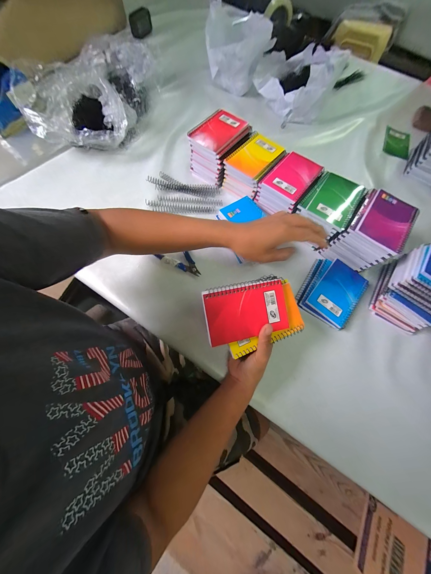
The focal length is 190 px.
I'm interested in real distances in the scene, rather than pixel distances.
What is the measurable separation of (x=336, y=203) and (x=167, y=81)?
2.085 ft

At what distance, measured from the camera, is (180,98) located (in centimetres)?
60.7

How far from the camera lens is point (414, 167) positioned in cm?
53.5

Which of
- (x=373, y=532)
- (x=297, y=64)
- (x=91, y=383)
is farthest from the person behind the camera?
(x=373, y=532)

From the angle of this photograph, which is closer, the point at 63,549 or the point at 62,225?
the point at 63,549

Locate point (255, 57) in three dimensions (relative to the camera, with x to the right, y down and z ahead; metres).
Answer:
(0.115, -0.653, 0.549)

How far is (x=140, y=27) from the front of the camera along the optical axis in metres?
0.68

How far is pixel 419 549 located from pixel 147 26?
1.93 meters

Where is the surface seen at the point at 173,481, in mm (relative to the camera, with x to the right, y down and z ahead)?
(-56, 260, 258)

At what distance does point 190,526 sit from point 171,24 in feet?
6.20

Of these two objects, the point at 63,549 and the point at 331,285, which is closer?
the point at 63,549

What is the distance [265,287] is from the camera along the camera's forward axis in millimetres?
305

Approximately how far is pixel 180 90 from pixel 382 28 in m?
1.55

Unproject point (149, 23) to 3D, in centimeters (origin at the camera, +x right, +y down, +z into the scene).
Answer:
(-23.7, -94.5, 69.2)

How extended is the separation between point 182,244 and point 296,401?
341mm

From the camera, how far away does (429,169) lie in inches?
20.36

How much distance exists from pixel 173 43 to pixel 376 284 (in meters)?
1.05

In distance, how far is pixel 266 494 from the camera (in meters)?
0.77

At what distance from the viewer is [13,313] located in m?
0.18

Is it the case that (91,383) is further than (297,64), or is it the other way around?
(297,64)

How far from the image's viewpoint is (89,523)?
7.00 inches

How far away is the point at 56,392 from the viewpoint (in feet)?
0.66

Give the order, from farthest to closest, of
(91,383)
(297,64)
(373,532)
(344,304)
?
(373,532)
(297,64)
(344,304)
(91,383)
